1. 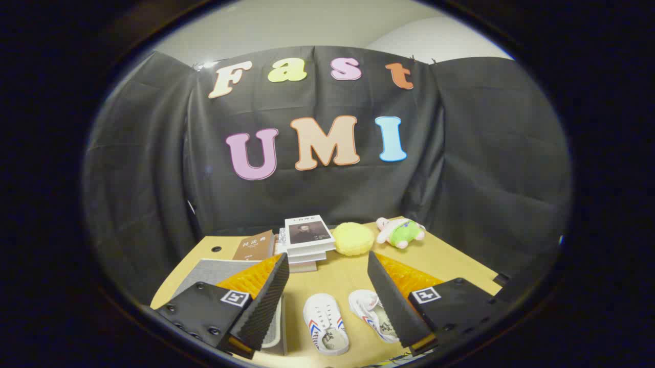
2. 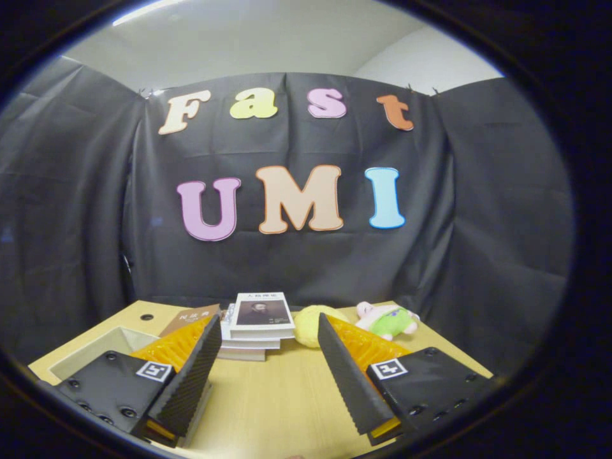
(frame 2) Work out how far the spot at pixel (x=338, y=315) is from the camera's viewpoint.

56.5 cm.

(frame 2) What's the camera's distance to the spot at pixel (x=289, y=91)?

86.4 cm.

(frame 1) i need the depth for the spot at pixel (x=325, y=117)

85.5 cm.

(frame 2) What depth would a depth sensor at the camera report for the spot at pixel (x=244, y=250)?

91.7 cm.

